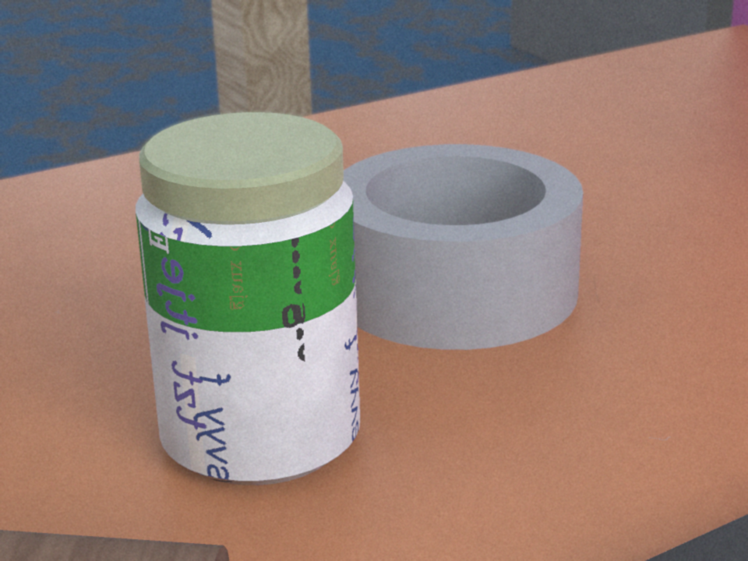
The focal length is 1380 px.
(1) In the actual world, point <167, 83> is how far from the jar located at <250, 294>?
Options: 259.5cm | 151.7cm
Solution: 259.5cm
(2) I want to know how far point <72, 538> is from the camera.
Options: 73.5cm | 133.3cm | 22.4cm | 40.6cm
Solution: 40.6cm
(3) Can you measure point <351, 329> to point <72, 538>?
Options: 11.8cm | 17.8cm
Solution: 11.8cm
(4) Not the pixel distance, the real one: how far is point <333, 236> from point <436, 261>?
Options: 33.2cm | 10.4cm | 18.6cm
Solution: 10.4cm
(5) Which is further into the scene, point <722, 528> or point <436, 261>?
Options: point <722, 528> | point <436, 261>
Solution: point <436, 261>
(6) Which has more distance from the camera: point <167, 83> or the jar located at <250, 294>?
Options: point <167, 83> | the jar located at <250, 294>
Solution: point <167, 83>
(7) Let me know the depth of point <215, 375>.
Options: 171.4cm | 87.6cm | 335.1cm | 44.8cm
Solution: 44.8cm
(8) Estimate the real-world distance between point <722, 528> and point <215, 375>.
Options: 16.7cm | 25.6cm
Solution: 16.7cm
